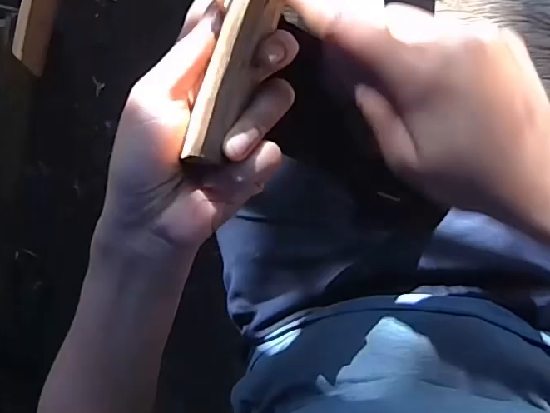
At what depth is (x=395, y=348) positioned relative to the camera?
0.351 meters

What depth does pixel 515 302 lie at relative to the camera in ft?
1.232

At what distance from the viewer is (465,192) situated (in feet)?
0.676

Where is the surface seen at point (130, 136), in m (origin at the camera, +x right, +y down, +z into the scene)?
(-0.068, -0.031, 0.232)

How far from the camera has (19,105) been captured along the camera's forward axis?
1185mm

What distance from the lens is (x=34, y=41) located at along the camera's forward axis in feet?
1.299

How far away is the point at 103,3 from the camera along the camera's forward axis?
1.129m

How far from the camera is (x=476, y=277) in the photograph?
392 millimetres

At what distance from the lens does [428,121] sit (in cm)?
19.6

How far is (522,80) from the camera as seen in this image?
20.2 centimetres
